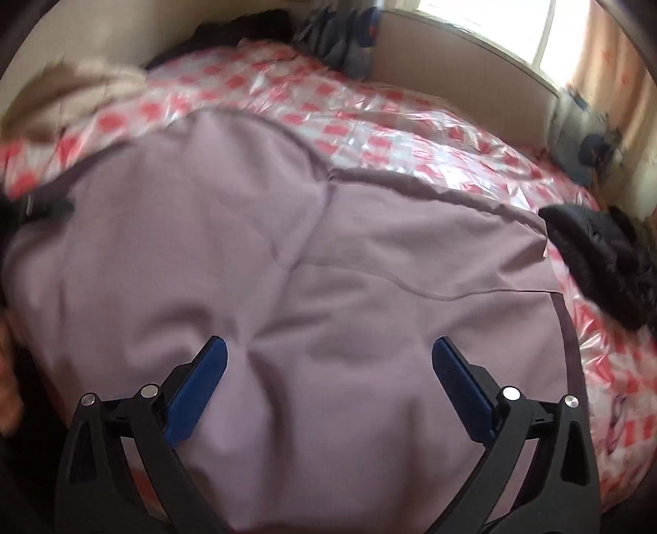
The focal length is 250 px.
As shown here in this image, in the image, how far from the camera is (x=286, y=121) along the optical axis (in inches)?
21.20

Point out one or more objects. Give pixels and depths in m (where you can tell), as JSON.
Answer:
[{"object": "red-and-white checked plastic sheet", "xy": [370, 119], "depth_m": 0.625}, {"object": "headboard panel", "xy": [464, 70], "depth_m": 0.715}, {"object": "lilac garment", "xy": [312, 255]}, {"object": "black padded jacket", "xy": [604, 263]}]

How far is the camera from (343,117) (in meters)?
0.610

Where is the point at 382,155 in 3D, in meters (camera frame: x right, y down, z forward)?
(0.117, -0.234, 0.485)

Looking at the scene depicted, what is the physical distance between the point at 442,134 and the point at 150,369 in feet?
2.732

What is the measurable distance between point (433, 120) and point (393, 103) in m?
0.148

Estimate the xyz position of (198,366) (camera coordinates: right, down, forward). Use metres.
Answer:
(-0.046, 0.035, 0.078)

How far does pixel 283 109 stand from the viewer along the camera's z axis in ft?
1.909

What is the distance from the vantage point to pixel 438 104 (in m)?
0.761

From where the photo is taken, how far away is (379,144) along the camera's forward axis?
0.528m

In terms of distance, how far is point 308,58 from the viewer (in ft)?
2.399

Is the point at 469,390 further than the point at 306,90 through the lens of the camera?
No

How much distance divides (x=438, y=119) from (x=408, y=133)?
16.5cm

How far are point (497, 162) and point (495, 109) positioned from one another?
471 millimetres

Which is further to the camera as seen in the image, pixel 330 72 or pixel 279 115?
pixel 330 72

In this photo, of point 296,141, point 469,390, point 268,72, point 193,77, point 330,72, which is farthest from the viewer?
point 330,72

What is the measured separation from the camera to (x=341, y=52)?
0.753 m

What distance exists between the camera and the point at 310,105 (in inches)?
24.28
